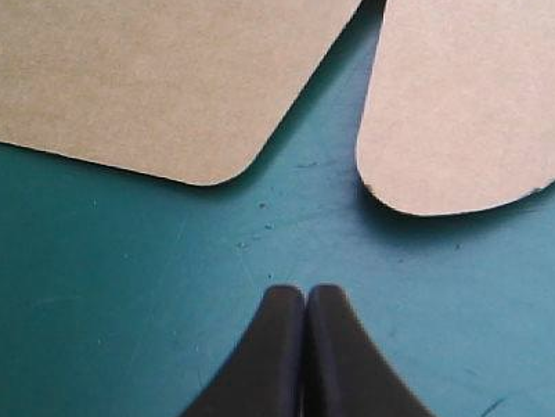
What distance separates point column 56, row 35 from point column 118, row 312? (in mm)
=> 111
What is the distance between point column 7, row 262 and point column 193, row 245, measured point to point? (in mm)
=> 63
Can you tell me whether point column 541, row 407 or point column 56, row 35 is closer to the camera?
=> point column 541, row 407
Please report the distance between the lens and point column 291, row 252. (in mm)
=> 230
How far is point column 395, row 140 from point column 541, row 407? (in mm)
=> 93
